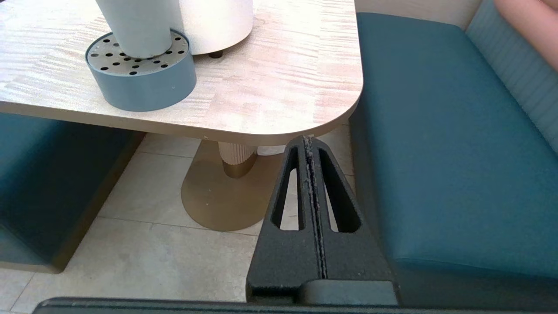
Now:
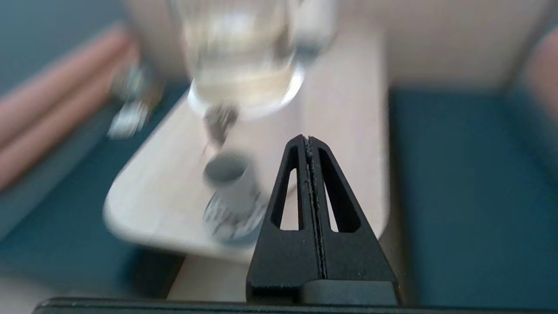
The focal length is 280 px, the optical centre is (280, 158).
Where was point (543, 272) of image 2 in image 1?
[507, 180]
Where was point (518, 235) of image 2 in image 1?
[483, 147]
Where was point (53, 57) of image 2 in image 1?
out of view
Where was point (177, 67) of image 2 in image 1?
out of view
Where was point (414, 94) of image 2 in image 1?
[376, 18]
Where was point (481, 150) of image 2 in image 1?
[445, 70]
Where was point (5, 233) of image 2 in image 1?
out of view
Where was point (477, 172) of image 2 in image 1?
[442, 90]
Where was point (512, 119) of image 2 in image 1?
[473, 46]
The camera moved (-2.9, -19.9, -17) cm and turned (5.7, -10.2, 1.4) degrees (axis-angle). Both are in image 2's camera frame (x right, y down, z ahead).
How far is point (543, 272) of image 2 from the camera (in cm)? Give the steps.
In image 1: (507, 180)
Lens distortion: small
With the camera's turn undone = (507, 180) rotated by (-5.7, 10.2, -1.4) degrees = (610, 208)
Parallax in x = 610 - 543 = 67 px
Pixels from centre = 610 - 280 = 330 px
Depth = (focal length * move right - pixels from centre * move ahead) / parallax = (280 * (-2.9) - 330 * (-17)) / 67 = (-812 - (-5610)) / 67 = 4798 / 67 = 71.6 cm
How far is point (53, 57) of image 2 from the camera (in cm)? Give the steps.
In image 1: out of view, so can't triangulate
Estimated depth ≈ 109.7 cm
